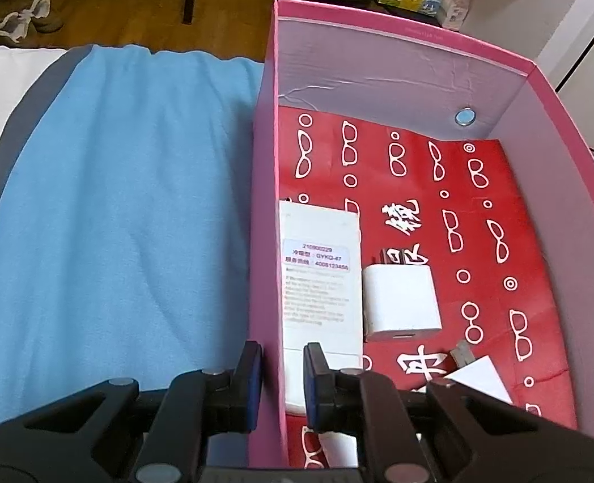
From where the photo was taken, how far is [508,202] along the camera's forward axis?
292mm

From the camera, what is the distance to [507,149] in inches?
12.30

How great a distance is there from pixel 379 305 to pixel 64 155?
0.232 m

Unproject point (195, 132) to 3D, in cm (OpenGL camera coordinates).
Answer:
(-7.4, 8.1, -30.2)

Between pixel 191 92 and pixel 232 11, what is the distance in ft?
3.516

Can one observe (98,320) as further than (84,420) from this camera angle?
Yes

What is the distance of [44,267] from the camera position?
0.219 metres

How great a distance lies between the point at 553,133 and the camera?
0.846 ft

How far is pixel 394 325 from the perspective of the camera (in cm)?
20.8

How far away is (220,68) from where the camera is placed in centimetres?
35.1

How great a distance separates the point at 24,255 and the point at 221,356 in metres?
0.136

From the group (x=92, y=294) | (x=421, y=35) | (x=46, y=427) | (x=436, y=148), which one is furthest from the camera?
(x=436, y=148)

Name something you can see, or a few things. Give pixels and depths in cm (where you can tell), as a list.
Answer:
- blue blanket [116,198]: 25.6 cm
- white triangular scrap [482,377]
- white charger plug [399,300]: 21.5 cm
- white remote [320,271]: 22.0 cm
- pink box [263,243]

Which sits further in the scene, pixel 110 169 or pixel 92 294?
pixel 110 169

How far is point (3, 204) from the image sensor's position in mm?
231

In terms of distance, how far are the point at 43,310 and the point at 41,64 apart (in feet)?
0.820

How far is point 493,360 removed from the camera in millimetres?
229

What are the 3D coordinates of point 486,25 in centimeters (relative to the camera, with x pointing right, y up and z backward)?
(73.4, 83.6, -136.4)
